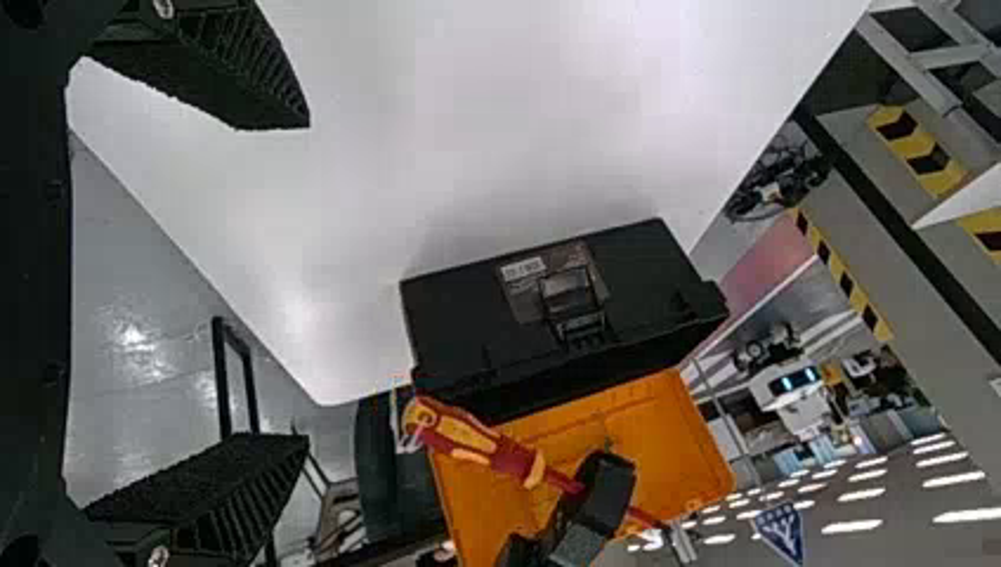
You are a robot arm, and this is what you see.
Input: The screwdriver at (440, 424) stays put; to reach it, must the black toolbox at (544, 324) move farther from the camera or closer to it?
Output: Closer
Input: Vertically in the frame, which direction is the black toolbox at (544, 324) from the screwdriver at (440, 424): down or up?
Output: Up
